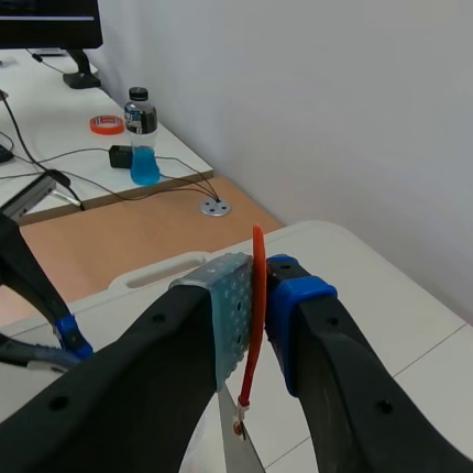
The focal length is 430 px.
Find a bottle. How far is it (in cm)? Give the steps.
Pixel: (141, 112)
Edge pixels: (139, 87), (143, 183)
Apparent size = sqrt((143 - 139)**2 + (183 - 87)**2) = 96 px
Physical size ~ 22.7 cm
Depth = focal length * physical size / apparent size = 430 * 22.7 / 96 = 101.7 cm
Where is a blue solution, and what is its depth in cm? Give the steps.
Pixel: (143, 171)
Edge pixels: (145, 146), (145, 184)
Apparent size = 184 - 146 = 38 px
Physical size ~ 9.0 cm
Depth = focal length * physical size / apparent size = 430 * 9.0 / 38 = 101.8 cm
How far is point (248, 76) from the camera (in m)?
0.945
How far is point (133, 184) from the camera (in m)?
1.046
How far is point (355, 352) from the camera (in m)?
0.079
